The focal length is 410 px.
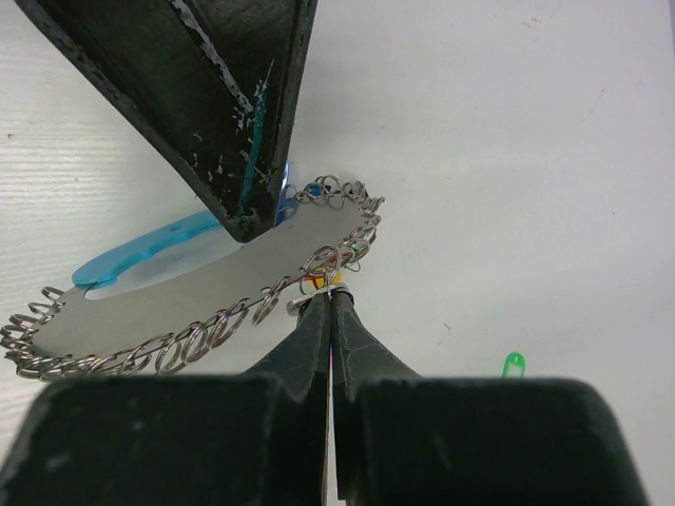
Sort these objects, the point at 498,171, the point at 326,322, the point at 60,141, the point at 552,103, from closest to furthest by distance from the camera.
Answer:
1. the point at 326,322
2. the point at 60,141
3. the point at 498,171
4. the point at 552,103

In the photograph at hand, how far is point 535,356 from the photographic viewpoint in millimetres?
372

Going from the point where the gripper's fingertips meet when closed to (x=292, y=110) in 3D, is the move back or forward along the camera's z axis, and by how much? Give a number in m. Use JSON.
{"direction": "back", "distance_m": 0.049}

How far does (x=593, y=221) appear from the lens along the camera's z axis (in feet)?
1.361

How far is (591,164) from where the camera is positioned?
0.417 meters

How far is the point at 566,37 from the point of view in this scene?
0.408m

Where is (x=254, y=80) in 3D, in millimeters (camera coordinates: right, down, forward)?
(-19, -40, 94)

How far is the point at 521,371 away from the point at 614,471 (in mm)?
372

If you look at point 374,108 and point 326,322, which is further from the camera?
point 374,108

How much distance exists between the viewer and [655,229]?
46.0 cm

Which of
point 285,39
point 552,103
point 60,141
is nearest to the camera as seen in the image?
point 285,39

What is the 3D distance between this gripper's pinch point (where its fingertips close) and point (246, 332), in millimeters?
132

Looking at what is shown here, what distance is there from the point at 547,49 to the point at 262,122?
1.335 ft

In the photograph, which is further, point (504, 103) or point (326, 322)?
point (504, 103)

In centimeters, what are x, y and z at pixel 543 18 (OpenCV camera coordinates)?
(20.0, -22.9, 39.5)

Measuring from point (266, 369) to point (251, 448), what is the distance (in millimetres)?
51

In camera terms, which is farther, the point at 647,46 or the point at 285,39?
the point at 647,46

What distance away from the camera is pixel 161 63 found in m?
0.088

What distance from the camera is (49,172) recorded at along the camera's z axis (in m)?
0.222

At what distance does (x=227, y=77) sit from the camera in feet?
0.303

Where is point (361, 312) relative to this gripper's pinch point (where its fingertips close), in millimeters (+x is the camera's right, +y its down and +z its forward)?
(19, 25, 150)

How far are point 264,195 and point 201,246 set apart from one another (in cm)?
15.9

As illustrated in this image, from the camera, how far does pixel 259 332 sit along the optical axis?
268 millimetres

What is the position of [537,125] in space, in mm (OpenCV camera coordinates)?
(188, -121, 385)

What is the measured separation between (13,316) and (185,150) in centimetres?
18.0

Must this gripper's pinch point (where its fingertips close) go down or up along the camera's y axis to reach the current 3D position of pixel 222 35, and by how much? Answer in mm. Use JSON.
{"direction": "up", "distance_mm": 64}
